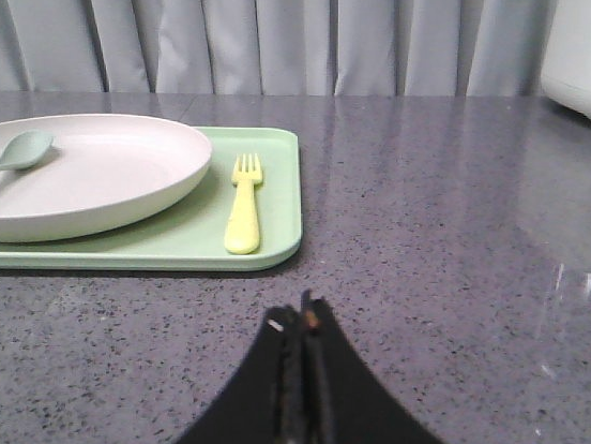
The spot at (x=178, y=443) is at a depth of 68 mm.
The depth of the yellow fork near (x=244, y=204) is 378 mm.
Of the two, the spot at (x=168, y=113) and the plate near (x=101, y=171), the farther is the spot at (x=168, y=113).
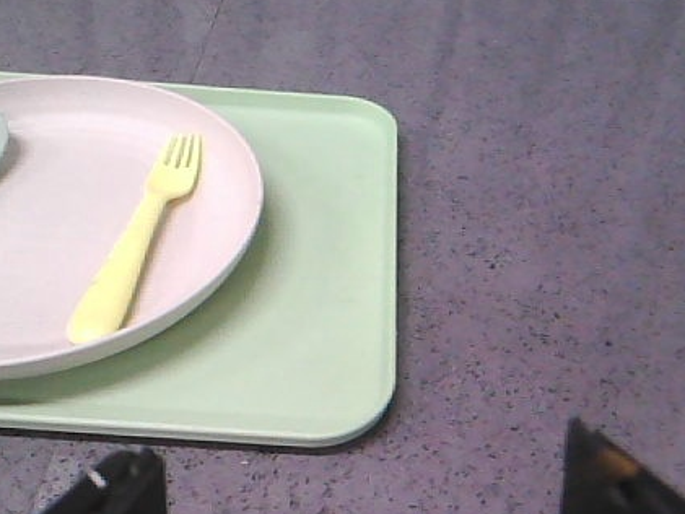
The small yellow fork near (x=139, y=243) is at a depth of 397 mm.
The depth of the spot at (x=462, y=98) is 536 mm.
Of the two, the spot at (x=368, y=82) and the spot at (x=680, y=8), the farther is the spot at (x=680, y=8).
